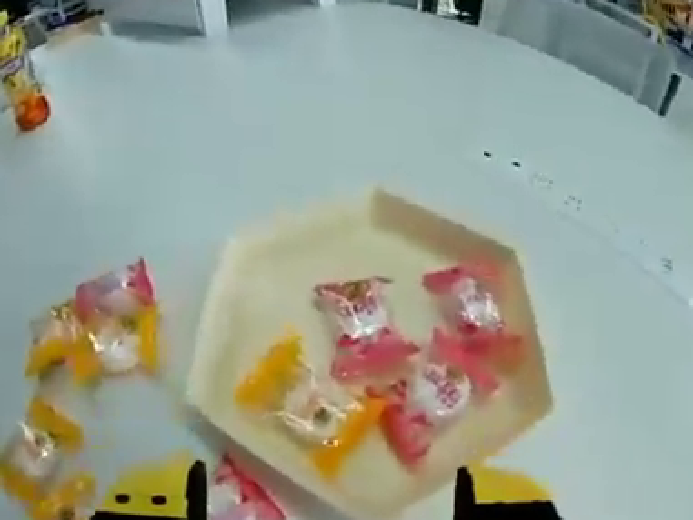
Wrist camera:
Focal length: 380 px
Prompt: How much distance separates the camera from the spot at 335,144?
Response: Roughly 0.379m from the viewpoint.

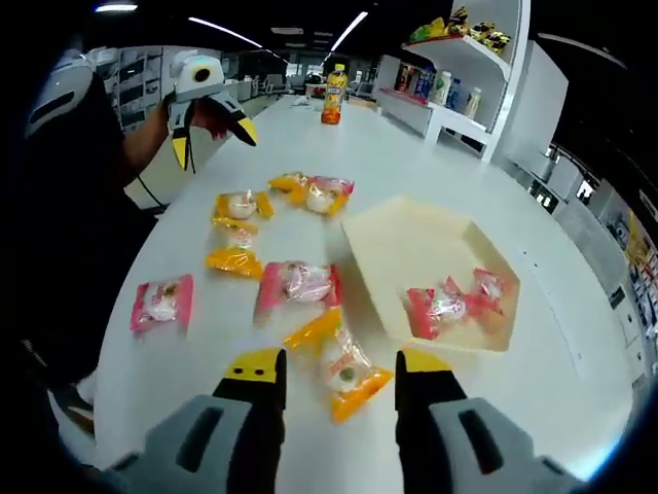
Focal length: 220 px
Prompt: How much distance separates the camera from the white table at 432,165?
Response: Roughly 0.516m from the viewpoint.

